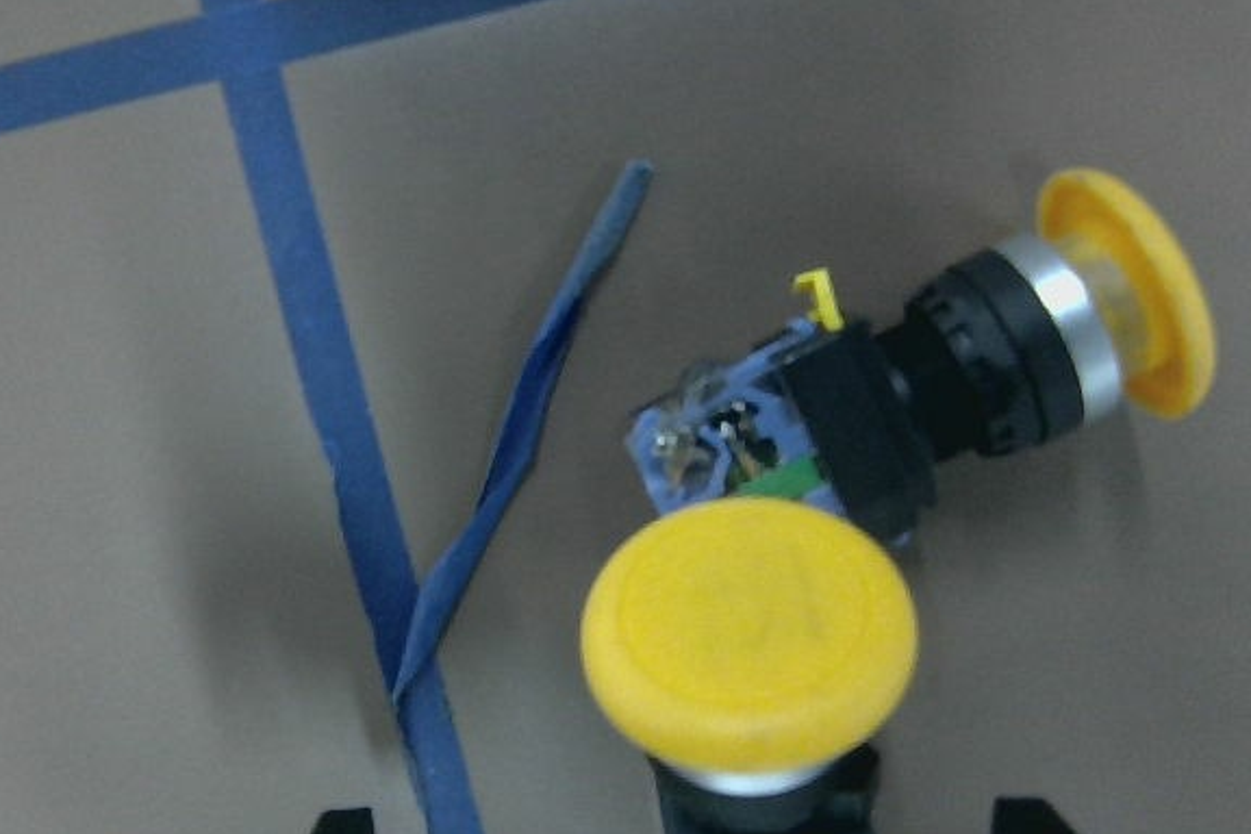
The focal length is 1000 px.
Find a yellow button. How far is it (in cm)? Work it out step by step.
Location: (748, 626)
Endpoints: (583, 636), (915, 636)
Span in pixels = 915 - 583 = 332 px
True span: about 3.8 cm
Depth = focal length * true span / span in pixels = 1000 * 3.8 / 332 = 11.4 cm
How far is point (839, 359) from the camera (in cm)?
13.7
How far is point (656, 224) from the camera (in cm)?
16.5
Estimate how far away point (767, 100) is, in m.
0.162
